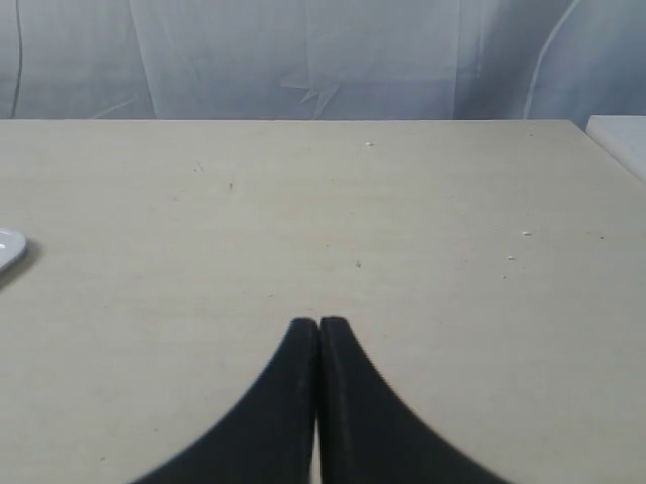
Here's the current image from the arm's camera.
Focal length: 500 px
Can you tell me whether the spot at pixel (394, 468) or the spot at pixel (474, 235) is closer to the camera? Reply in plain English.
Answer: The spot at pixel (394, 468), it seems.
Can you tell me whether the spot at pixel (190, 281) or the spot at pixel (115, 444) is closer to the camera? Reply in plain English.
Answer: The spot at pixel (115, 444), it seems.
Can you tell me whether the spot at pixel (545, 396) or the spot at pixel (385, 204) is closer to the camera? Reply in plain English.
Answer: The spot at pixel (545, 396), it seems.
